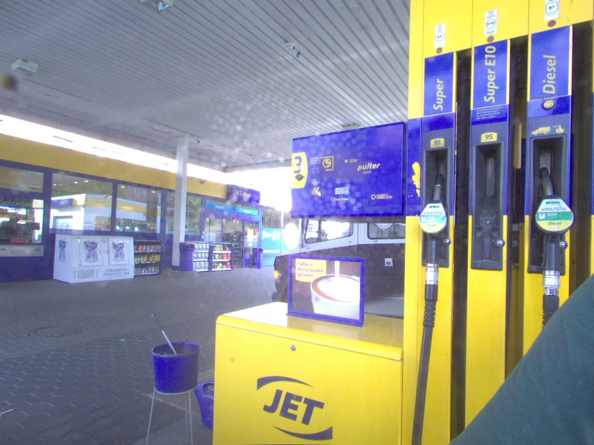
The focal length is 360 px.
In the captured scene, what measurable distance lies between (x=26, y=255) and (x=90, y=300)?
3.08m

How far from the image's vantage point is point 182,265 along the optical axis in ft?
39.2

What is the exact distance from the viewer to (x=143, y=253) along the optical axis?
11847 mm

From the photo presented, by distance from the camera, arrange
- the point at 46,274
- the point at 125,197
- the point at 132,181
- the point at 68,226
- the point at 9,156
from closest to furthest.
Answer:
the point at 9,156
the point at 46,274
the point at 68,226
the point at 132,181
the point at 125,197

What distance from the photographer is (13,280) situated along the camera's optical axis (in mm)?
8800

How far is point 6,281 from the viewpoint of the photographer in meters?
8.60

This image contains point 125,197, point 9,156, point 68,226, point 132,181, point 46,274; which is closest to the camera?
point 9,156

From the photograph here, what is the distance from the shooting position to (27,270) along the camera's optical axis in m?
9.09

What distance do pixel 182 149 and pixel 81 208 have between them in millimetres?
5815

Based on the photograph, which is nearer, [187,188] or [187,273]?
[187,273]

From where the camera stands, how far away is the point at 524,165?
108 cm

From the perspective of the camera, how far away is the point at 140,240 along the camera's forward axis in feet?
37.5

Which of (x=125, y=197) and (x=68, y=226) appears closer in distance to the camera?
(x=68, y=226)

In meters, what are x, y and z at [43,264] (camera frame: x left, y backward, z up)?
(6.74, -9.40, -1.08)

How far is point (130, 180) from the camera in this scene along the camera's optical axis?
37.6 ft

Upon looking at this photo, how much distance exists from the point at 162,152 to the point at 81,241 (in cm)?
602

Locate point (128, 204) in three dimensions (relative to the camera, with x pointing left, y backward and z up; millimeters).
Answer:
(8021, -17006, 839)

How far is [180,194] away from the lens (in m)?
12.3

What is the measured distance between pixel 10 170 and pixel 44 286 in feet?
11.5

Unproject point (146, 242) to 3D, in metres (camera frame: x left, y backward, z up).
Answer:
(5.08, -12.00, -0.65)

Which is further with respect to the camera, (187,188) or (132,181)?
(187,188)

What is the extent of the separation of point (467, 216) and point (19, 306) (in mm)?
8050

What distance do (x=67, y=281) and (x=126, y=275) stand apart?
1.54m
